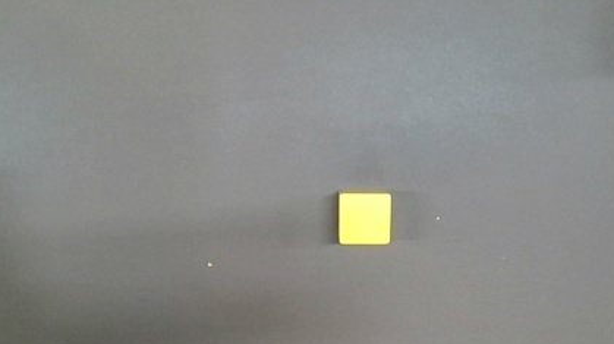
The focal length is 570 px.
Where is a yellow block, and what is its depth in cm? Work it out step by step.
Position in the image: (364, 208)
Edges: (339, 218), (390, 218)
Span in pixels = 390 - 339 = 51 px
Physical span ≈ 5.1 cm
Distance = focal length × physical span / span in pixels = 570 × 5.1 / 51 = 57.0 cm
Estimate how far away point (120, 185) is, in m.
0.595
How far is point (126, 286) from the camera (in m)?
0.611
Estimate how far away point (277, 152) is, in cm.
58.7
